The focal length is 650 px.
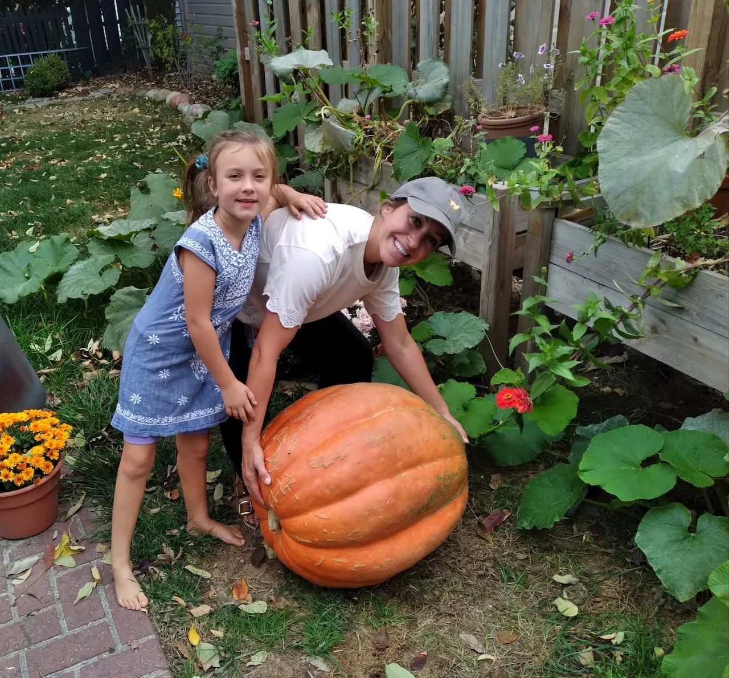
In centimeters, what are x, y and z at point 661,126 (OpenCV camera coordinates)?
(86, -62, 187)

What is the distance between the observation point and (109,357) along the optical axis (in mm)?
3443

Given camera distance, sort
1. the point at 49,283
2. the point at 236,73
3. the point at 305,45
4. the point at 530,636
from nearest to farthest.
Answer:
the point at 530,636 < the point at 49,283 < the point at 305,45 < the point at 236,73

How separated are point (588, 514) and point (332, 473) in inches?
41.3

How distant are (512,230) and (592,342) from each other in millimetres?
722

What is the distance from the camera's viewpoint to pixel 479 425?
2.44 m

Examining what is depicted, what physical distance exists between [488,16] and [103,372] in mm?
2621

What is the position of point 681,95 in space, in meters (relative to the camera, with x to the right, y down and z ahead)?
(0.89, -0.69, 1.82)

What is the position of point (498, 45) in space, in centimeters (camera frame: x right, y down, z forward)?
(66, -145, 319)

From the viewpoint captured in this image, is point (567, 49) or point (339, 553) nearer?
point (339, 553)

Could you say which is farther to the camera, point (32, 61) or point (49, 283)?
point (32, 61)

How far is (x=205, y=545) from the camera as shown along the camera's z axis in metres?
2.34

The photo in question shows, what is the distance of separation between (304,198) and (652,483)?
1.42m

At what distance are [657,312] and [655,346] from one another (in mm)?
118

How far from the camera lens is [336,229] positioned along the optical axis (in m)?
2.13

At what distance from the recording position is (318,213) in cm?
217

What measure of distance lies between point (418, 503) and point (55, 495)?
1.42m

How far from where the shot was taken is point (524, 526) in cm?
223

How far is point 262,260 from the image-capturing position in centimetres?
225

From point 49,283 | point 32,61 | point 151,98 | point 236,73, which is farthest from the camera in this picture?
point 32,61

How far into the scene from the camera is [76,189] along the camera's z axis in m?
5.80

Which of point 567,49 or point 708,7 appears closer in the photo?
point 708,7

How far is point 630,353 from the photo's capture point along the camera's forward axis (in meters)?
3.28
